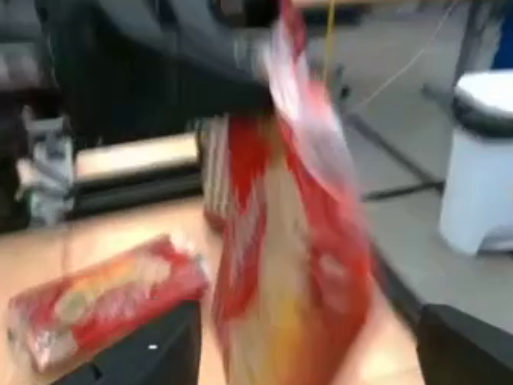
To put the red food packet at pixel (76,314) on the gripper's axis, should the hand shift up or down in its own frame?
Move down.
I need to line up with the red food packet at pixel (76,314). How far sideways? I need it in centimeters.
17.3 centimeters to the left or so.
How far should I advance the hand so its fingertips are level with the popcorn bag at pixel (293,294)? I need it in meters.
0.026 meters from the fingertips.
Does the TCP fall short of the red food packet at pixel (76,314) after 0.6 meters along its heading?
No.
